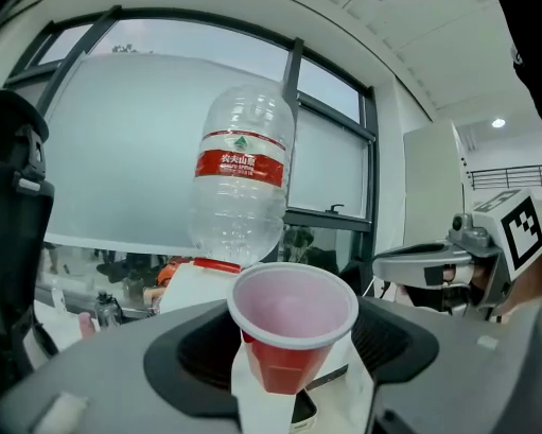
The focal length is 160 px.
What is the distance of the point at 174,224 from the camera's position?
2.520 ft

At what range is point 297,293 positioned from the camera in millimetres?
96

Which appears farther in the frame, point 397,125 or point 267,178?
point 397,125

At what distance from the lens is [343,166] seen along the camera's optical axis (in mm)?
1148

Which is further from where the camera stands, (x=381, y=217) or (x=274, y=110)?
(x=381, y=217)

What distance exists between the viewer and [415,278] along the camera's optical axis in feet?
0.371

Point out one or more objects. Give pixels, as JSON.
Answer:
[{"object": "cup", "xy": [295, 336]}]

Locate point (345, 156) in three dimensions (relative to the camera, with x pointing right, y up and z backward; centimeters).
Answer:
(58.3, 49.4, -115.5)

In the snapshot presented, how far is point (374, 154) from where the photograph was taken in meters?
1.207

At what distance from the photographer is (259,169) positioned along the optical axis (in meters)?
0.310

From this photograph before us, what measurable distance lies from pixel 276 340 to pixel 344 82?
1916 millimetres

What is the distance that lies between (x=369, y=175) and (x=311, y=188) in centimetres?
64.6

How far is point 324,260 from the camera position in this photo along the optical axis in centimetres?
116.6

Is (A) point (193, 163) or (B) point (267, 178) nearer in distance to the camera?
(B) point (267, 178)

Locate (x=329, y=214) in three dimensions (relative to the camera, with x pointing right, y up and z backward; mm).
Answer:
(382, 16, -1006)

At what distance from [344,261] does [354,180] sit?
699mm

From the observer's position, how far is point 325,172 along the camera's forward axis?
1.079 metres

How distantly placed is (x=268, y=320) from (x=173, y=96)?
1.129m
